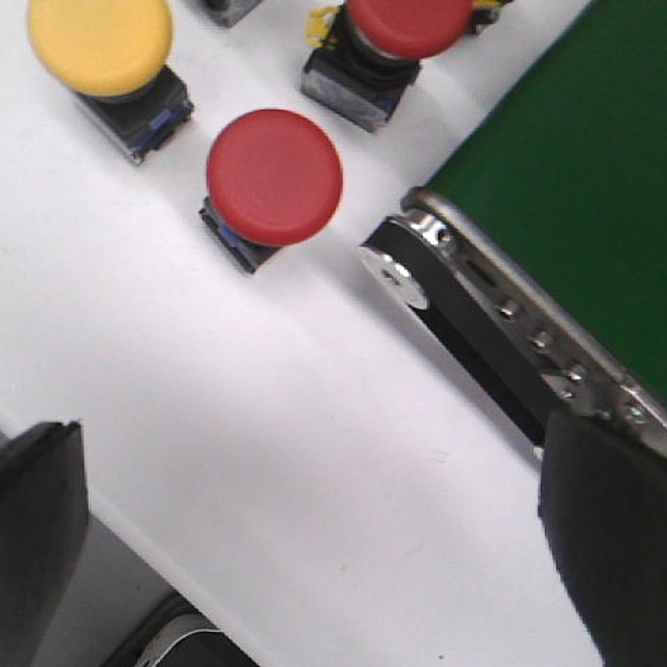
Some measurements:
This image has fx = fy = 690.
Operator: How much distance separates the camera from the red button located at x=274, y=164? A rough figure will do. Reply in plain English.
Robot: Seen from the camera, the red button located at x=274, y=164 lies at a depth of 190 millimetres.
Operator: How far off is the yellow button located at x=106, y=48 from whoever took this picture? A rough figure will do. Reply in plain English.
Robot: Looking through the camera, the yellow button located at x=106, y=48 is about 184 millimetres away.
Operator: Not the length, the width: how wide is the red button located at x=274, y=164? A rough figure will do. Reply in plain English.
Robot: The red button located at x=274, y=164 has a width of 37 millimetres.
Operator: Using depth, how far is the red button located at x=274, y=164 from the yellow button located at x=106, y=48? A rough figure will do. Reply in plain English.
Robot: distance from the red button located at x=274, y=164 to the yellow button located at x=106, y=48 is roughly 54 millimetres
